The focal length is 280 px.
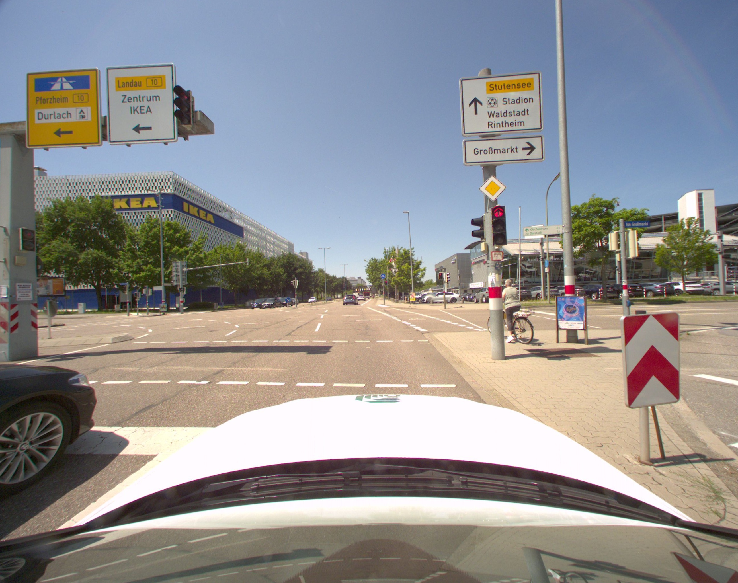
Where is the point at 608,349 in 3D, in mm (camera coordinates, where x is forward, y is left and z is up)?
(6514, -5530, -1396)

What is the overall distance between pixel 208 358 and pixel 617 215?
25404 millimetres

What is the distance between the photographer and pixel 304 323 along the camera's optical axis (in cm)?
1362

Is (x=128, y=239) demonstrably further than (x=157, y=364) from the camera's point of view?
Yes

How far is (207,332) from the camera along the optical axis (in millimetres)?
11512

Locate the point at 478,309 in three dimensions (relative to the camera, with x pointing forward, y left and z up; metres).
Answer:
(20.73, -7.82, -1.46)

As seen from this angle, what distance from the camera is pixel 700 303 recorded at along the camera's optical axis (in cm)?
1810

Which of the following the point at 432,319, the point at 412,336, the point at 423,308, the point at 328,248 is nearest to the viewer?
the point at 412,336

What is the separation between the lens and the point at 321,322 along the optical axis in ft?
45.4

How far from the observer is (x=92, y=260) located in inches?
1634

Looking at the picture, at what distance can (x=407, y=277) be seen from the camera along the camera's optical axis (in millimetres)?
34243

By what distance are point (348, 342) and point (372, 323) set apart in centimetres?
469

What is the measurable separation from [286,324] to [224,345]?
5416mm

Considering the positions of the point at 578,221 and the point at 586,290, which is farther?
the point at 586,290

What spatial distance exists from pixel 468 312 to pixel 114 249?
60841mm

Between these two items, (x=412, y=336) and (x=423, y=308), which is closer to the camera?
(x=412, y=336)

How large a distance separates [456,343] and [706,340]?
6.38m

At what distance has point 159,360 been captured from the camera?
251 inches

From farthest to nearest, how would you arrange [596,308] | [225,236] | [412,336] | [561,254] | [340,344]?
1. [225,236]
2. [561,254]
3. [596,308]
4. [412,336]
5. [340,344]

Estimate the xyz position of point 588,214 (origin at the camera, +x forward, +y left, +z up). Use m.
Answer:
(20.10, -15.64, 5.39)

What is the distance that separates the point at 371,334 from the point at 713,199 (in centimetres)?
11420

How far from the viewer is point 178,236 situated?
153 ft

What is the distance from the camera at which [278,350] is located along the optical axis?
720 cm
